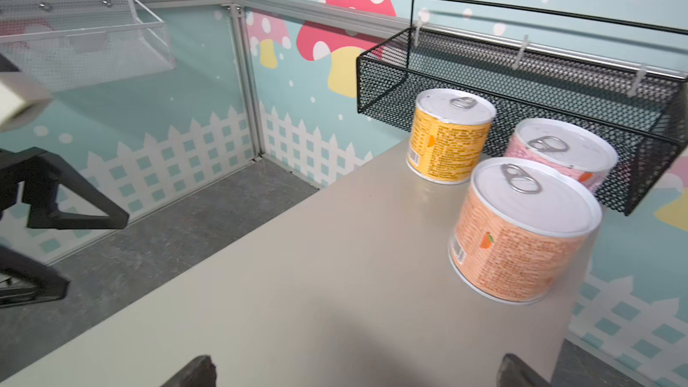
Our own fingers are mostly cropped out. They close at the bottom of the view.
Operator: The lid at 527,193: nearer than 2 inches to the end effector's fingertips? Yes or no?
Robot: No.
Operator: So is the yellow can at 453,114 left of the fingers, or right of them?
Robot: Right.
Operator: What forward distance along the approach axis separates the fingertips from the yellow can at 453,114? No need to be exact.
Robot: 8 inches.
